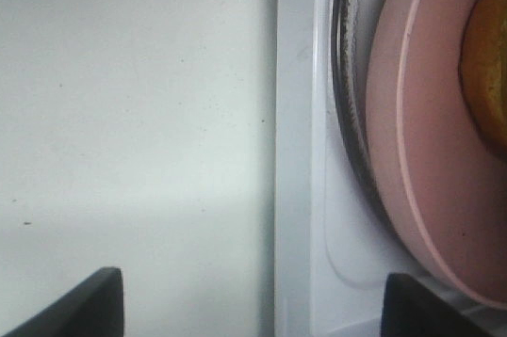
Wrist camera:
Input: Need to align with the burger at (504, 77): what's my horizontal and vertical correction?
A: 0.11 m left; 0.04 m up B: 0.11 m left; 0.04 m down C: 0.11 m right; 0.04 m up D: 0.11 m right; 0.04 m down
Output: C
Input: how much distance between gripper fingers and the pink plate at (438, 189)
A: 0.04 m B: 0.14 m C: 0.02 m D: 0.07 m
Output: B
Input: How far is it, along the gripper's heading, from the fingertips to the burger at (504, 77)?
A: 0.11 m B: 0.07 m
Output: A
